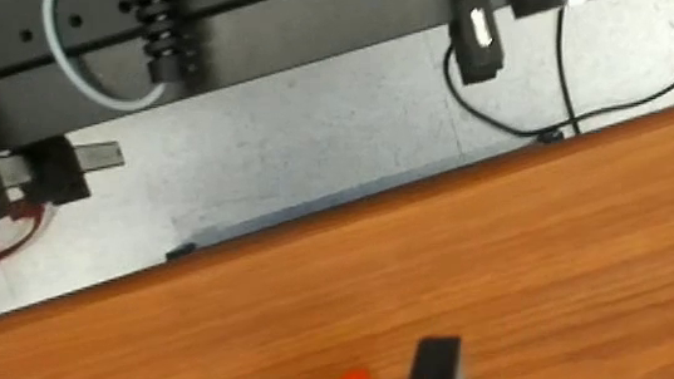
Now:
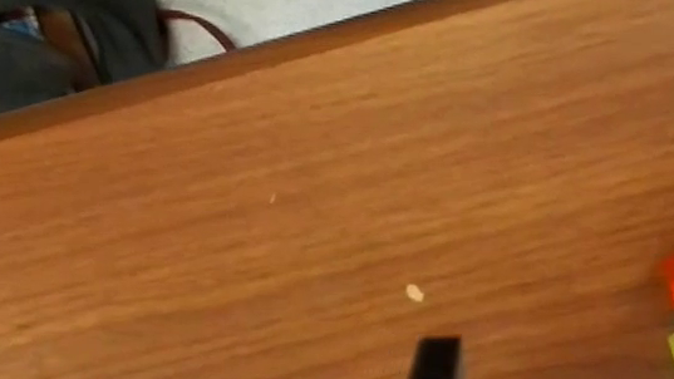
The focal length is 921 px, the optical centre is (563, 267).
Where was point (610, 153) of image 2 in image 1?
[226, 354]
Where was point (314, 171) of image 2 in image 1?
[62, 376]
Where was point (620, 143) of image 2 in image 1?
[231, 349]
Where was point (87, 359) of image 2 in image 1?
out of view
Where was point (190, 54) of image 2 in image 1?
out of view
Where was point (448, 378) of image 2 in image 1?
on the gripper
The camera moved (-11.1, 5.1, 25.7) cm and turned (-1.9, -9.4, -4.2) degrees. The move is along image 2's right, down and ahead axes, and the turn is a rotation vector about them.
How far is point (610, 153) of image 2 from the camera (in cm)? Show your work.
Same point in image 1: (226, 354)
Lens distortion: small
With the camera's turn undone = (226, 354) rotated by (1.9, 9.4, 4.2) degrees = (385, 302)
Shift in x = 385 - 610 = -225 px
Pixels from centre = 385 - 563 = -178 px
Depth = (focal length * move right - pixels from centre * move ahead) / shift = (921 * (-11.1) - (-178) * 25.7) / (-225) = (-10223.1 - (-4574.6)) / (-225) = -5648.5 / (-225) = 25.1 cm
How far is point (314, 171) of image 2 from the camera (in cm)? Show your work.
Same point in image 1: (62, 376)
Lens distortion: small
With the camera's turn undone = (62, 376) rotated by (1.9, 9.4, 4.2) degrees = (239, 310)
Shift in y = 310 - 171 = 139 px
Pixels from centre = 310 - 267 = 43 px
Depth = (focal length * move down - pixels from centre * move ahead) / shift = (921 * 5.1 - 43 * 25.7) / 139 = (4697.1 - 1105.1) / 139 = 3592 / 139 = 25.8 cm
